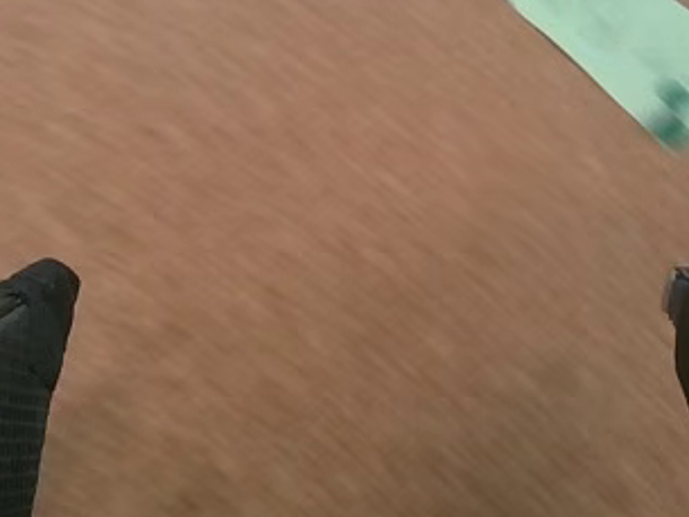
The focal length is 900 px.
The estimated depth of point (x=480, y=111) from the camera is 212 millimetres.
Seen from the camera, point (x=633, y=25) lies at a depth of 248 millimetres.
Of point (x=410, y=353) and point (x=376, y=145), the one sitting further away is point (x=376, y=145).
